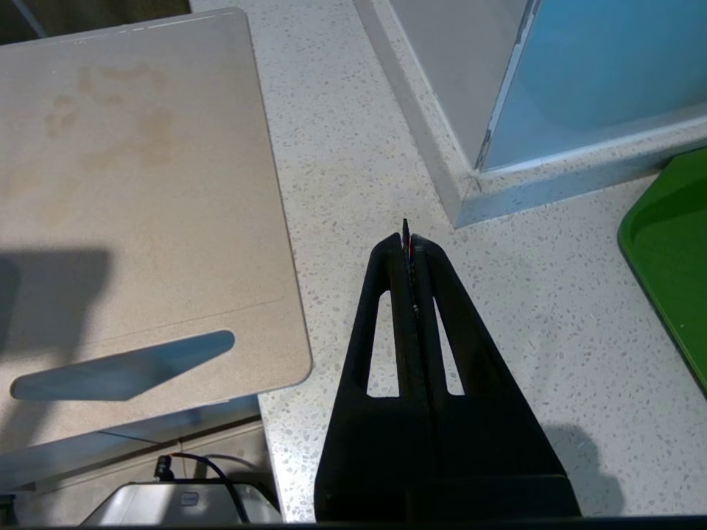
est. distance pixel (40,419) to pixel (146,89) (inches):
11
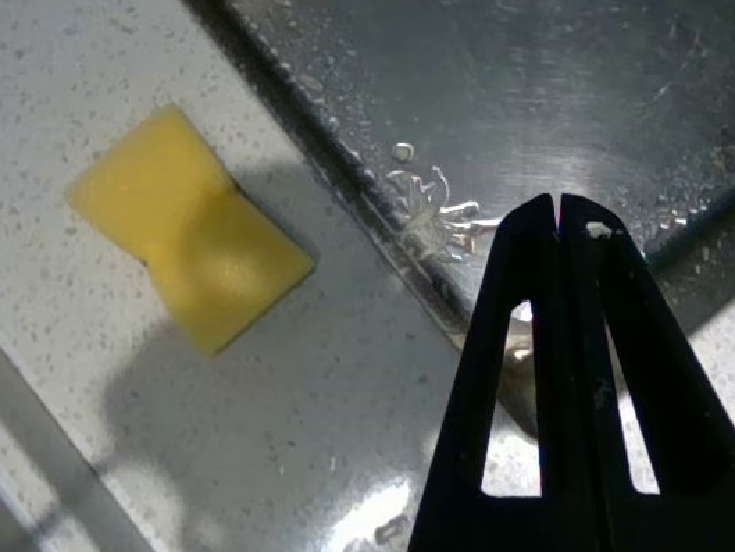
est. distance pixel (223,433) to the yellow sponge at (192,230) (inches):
4
